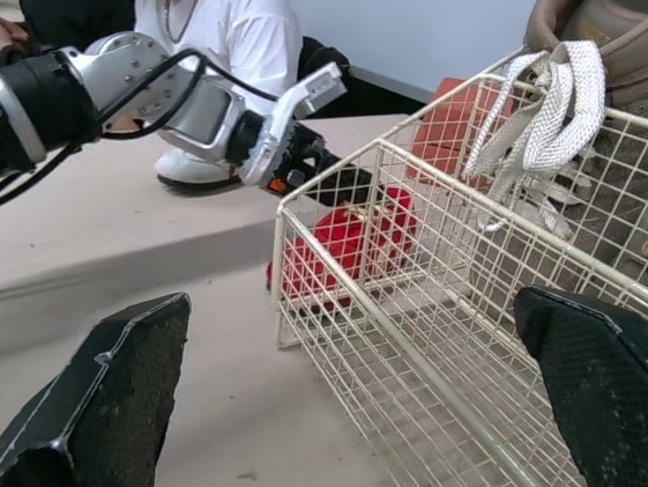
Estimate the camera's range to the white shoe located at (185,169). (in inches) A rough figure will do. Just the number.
19
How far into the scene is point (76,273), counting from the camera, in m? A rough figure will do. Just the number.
0.36
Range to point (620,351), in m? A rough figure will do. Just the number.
0.07
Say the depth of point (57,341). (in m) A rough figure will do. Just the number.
0.29
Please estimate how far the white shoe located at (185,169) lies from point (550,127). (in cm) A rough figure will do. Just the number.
38
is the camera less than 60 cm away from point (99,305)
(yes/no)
Yes.
